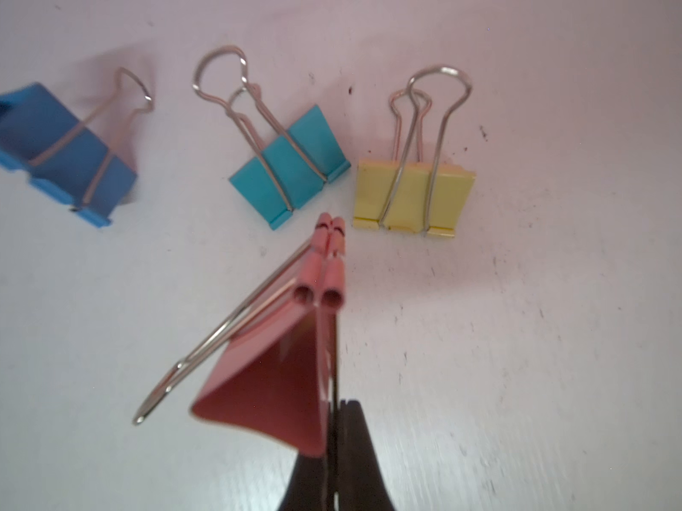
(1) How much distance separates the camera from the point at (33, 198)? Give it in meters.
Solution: The depth is 0.161 m.
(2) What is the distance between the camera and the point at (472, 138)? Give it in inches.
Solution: The point at (472, 138) sits about 5.8 in away.
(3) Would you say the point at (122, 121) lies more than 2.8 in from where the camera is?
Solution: Yes.
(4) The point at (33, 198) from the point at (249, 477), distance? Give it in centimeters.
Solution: Roughly 18.7 cm in a straight line.
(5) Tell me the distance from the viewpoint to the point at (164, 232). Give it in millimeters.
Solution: Depth: 156 mm.
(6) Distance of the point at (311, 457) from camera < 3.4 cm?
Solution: No.
